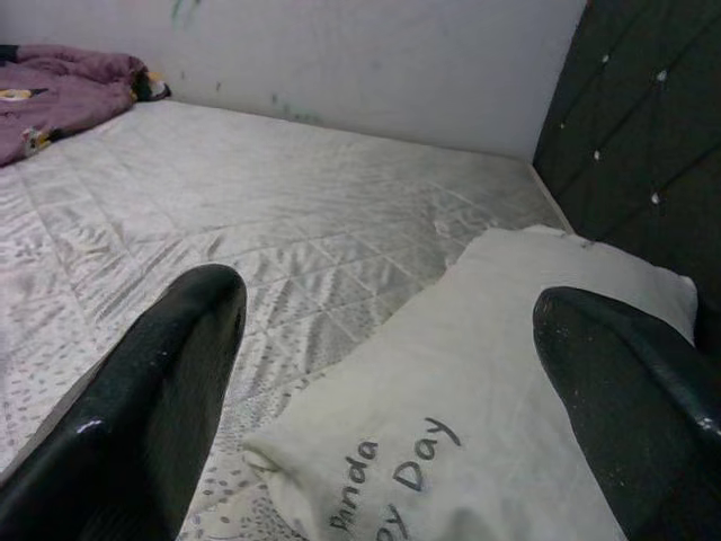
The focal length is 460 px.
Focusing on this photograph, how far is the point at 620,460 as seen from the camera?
0.075 metres

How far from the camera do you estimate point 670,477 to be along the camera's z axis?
63 millimetres

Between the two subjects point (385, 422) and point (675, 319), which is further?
point (675, 319)

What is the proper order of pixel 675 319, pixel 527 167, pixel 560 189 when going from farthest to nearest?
pixel 527 167 → pixel 560 189 → pixel 675 319

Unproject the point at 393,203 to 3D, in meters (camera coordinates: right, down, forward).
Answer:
(0.070, -0.152, 1.035)

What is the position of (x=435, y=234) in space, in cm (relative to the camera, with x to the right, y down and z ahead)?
(14.8, -7.3, 93.6)

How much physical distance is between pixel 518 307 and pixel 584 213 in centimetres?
62.8

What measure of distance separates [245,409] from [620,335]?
0.491 m

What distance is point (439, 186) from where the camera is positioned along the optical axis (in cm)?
116.0

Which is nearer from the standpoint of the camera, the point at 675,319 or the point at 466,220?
the point at 675,319

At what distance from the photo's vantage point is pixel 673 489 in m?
0.063

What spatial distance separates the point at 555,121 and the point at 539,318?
4.316 feet

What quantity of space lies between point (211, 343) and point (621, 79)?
1098 millimetres

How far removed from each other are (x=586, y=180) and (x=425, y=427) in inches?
33.61

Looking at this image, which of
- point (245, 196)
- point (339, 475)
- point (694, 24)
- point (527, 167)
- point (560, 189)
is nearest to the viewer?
point (339, 475)

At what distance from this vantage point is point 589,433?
84 mm

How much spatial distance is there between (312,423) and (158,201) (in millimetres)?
663

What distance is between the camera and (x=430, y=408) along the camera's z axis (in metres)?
0.373

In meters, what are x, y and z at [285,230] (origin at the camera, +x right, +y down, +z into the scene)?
(-0.144, -0.076, 0.861)

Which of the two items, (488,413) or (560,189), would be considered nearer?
(488,413)

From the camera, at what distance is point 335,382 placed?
427mm

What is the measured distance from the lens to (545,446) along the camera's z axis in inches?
13.40

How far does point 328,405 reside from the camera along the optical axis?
0.406 metres
